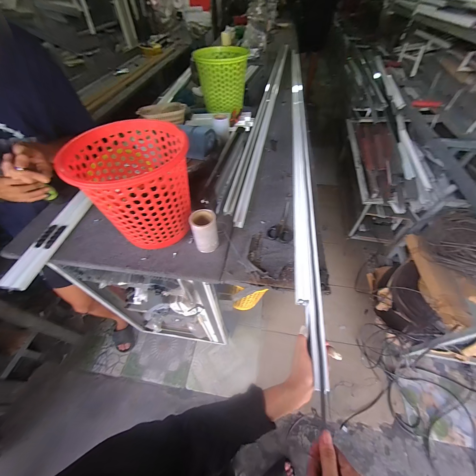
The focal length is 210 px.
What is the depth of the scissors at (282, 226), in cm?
63.8
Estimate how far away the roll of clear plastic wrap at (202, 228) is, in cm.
54.9
